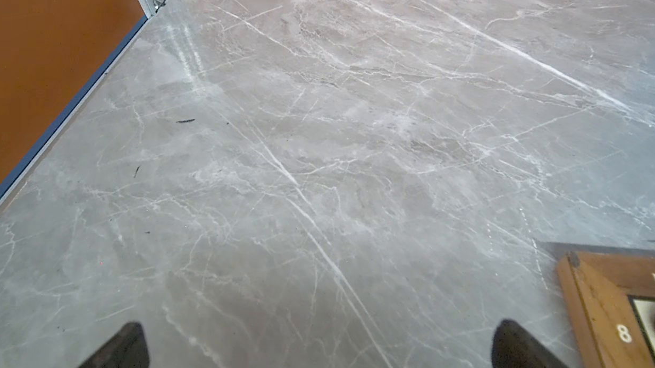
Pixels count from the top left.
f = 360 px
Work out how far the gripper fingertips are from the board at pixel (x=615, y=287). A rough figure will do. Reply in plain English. Approximately 13 centimeters.
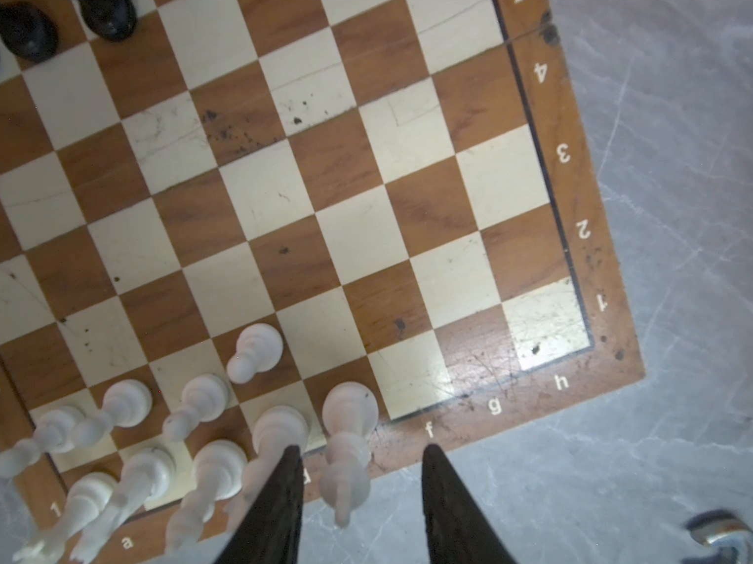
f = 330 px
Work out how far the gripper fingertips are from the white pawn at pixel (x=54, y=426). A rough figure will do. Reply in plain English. Approximately 11 centimeters.
